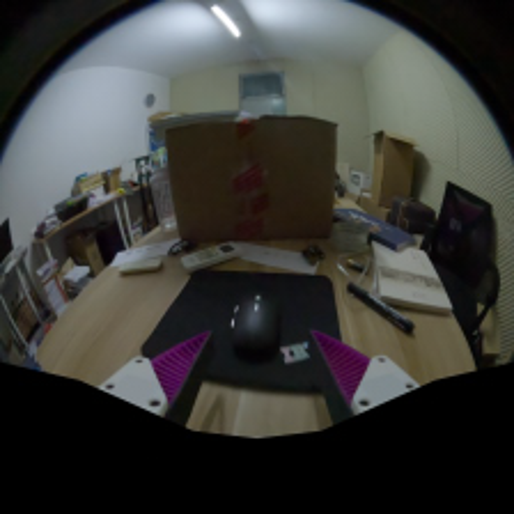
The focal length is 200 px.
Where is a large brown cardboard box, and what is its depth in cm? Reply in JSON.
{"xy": [269, 177], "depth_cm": 44.2}
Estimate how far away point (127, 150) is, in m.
2.342
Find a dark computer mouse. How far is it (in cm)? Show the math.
Location: (255, 322)
Opposite edges: (232, 328), (278, 328)
Apparent size = 278 - 232 = 46 px
Real size ~ 5.5 cm
Depth = focal length * real size / apparent size = 200 * 5.5 / 46 = 23.9 cm
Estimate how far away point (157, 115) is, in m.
2.595
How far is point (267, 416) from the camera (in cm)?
15.4
